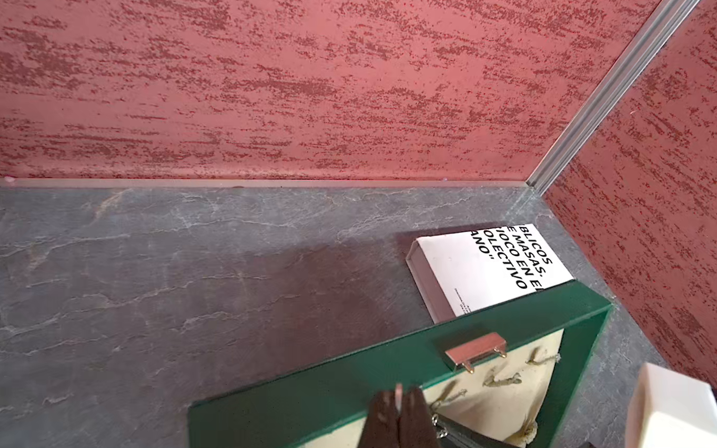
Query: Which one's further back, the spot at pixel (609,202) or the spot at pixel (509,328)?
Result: That would be the spot at pixel (609,202).
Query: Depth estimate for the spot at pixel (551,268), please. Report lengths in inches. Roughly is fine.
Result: Somewhere near 19 inches.
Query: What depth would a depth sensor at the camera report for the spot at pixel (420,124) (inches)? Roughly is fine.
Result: 21 inches, roughly.
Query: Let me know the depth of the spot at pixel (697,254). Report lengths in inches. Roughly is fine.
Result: Close to 19 inches.
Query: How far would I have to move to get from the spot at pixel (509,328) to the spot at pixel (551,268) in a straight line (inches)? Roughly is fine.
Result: About 14 inches.
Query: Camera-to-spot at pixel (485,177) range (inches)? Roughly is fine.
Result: Close to 27 inches.
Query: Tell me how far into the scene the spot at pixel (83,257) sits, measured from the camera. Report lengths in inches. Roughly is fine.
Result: 14 inches.
